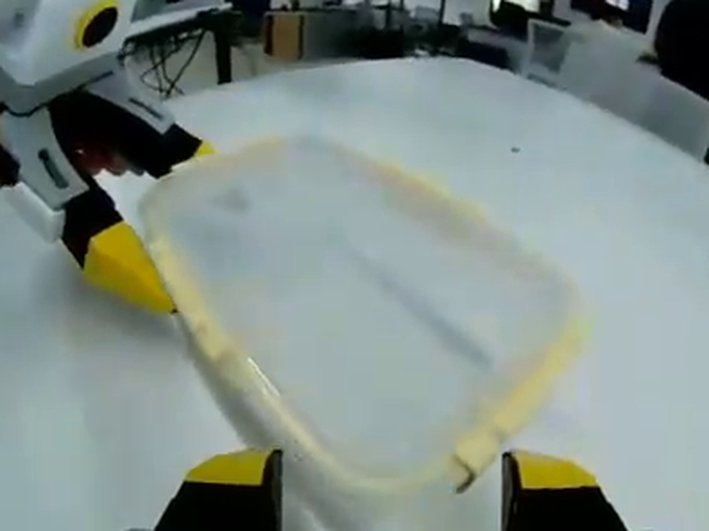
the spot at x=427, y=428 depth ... 14.9 cm
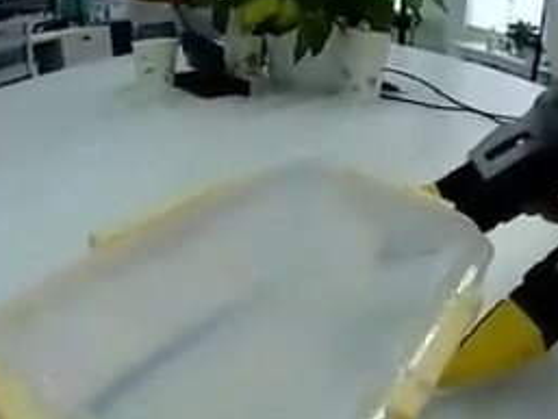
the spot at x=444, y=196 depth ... 21.4 cm
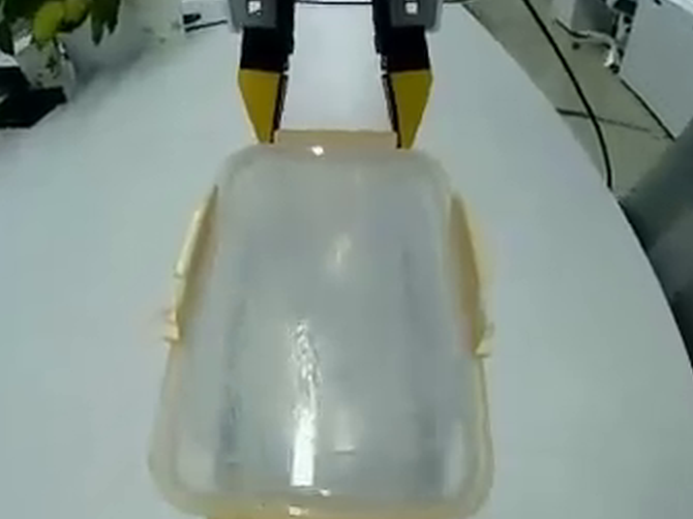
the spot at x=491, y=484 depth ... 18.8 cm
